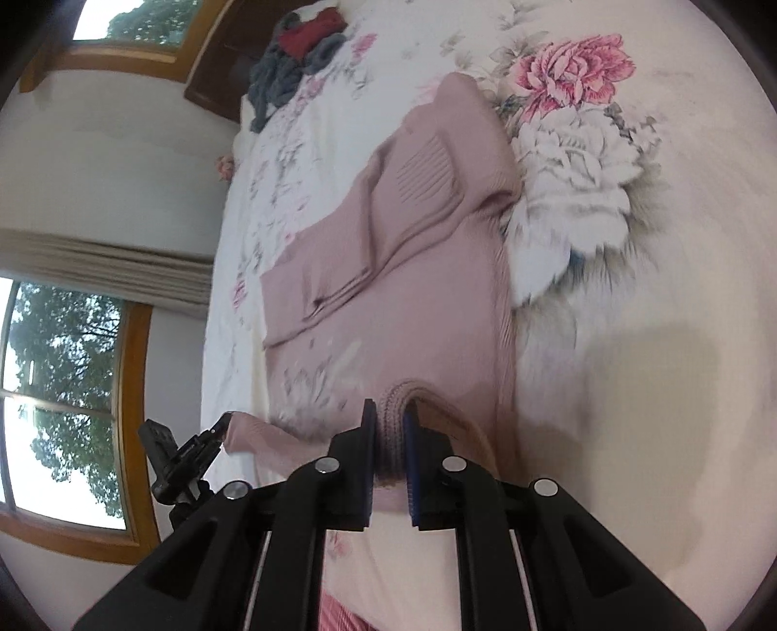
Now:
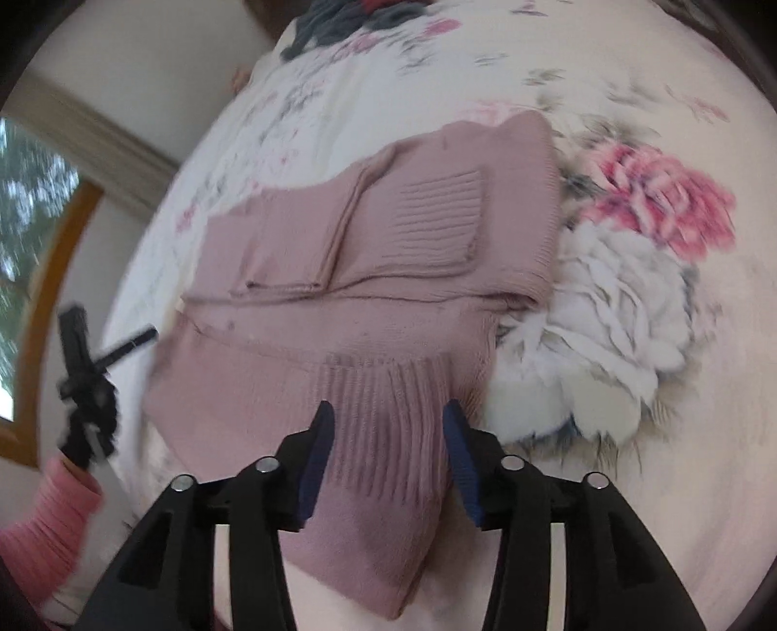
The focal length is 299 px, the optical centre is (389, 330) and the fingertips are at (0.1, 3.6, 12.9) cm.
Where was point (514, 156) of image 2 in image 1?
[454, 111]
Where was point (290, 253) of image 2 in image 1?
[337, 263]
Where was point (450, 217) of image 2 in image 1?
[434, 175]
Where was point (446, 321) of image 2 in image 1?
[462, 243]
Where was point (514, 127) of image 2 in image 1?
[444, 92]
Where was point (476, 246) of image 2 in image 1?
[458, 183]
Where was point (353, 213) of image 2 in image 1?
[370, 211]
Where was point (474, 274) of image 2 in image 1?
[464, 200]
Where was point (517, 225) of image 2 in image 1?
[477, 153]
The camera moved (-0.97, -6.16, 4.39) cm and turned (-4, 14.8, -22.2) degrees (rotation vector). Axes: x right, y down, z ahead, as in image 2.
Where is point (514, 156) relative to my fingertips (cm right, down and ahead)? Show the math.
In image 1: (454, 111)
Lens distortion: too large to triangulate
Depth by eye ≈ 16.7 cm
Right of the camera ≈ 8.6 cm
Down from the camera ≈ -12.0 cm
Offset = (right, down, depth) - fingertips = (8.6, -12.0, 16.7) - (0.1, 3.6, 12.9) = (8.5, -15.6, 3.8) cm
Between the fingers? no
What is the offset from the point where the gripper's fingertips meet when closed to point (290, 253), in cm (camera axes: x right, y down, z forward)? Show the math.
In image 1: (337, 263)
Lens distortion: small
Without the rotation = (337, 263) rotated by (4, -14.8, 22.2) degrees = (289, 204)
Parallax in y = 204 - 253 = -49 px
Pixels from centre = 204 - 330 = -126 px
Depth = (focal length * move down - pixels from centre * move ahead) / parallax = (299 * (-6.16) - (-126) * 4.39) / (-49) = (-1841.84 - (-553.14)) / (-49) = -1288.7 / (-49) = 26.3 cm
Right of the camera ≈ -9.3 cm
Down from the camera ≈ -7.3 cm
Offset = (right, down, depth) - fingertips = (-9.3, -7.3, 26.3) - (0.1, 3.6, 12.9) = (-9.4, -10.9, 13.4) cm
Between the fingers? no
